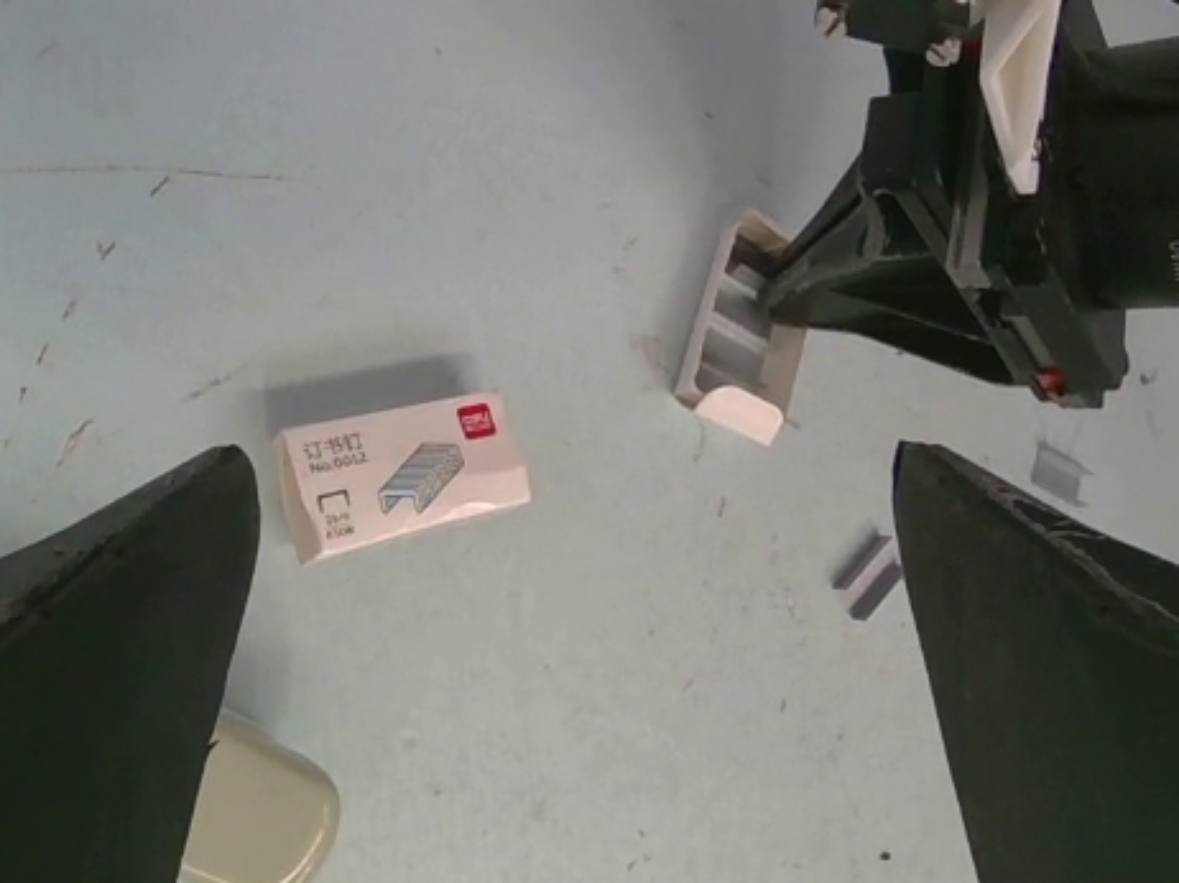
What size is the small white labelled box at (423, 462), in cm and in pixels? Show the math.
Physical span: about 5.6 cm
Endpoints: (283, 499), (513, 439)
Apparent span = sqrt((513 - 283)^2 + (499 - 439)^2) = 238 px
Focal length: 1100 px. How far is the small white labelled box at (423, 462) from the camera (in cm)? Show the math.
Depth = focal length * physical span / apparent span = 1100 * 5.6 / 238 = 25.9 cm
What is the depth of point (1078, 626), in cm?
9.4
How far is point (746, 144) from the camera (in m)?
0.34
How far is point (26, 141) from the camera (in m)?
0.24
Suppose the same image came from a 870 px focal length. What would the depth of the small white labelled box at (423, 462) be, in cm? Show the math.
Depth = focal length * physical span / apparent span = 870 * 5.6 / 238 = 20.5 cm
